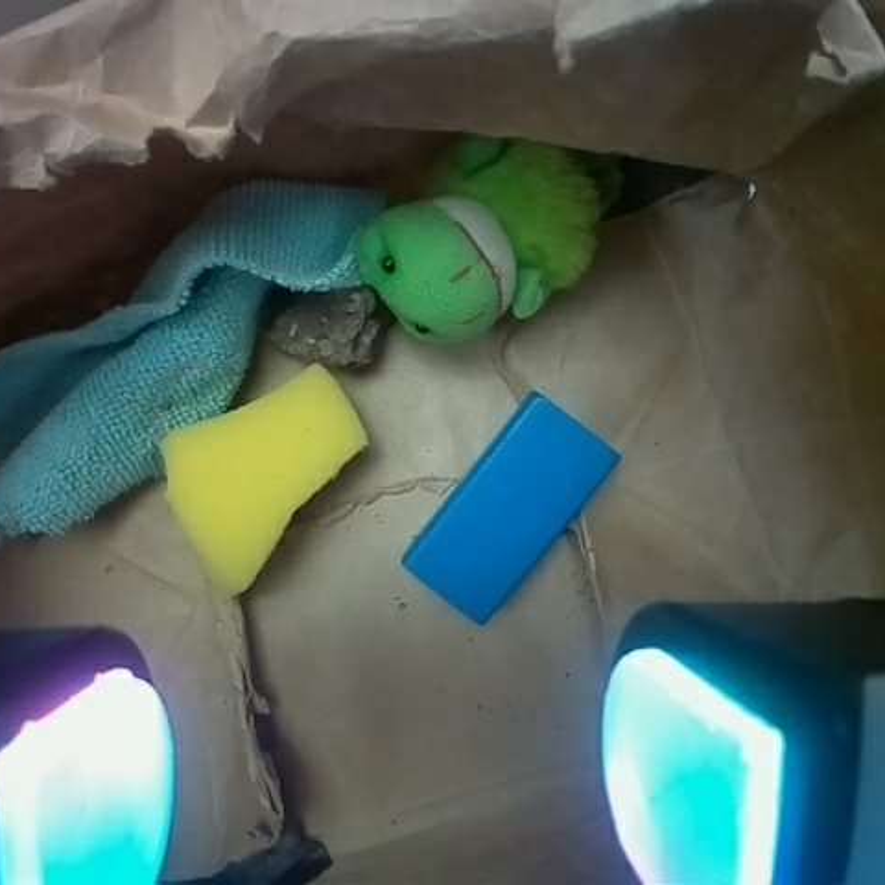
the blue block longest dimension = 6.2 cm
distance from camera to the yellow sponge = 16.0 cm
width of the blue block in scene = 3.0 cm
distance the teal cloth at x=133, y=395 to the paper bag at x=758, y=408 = 18.4 cm
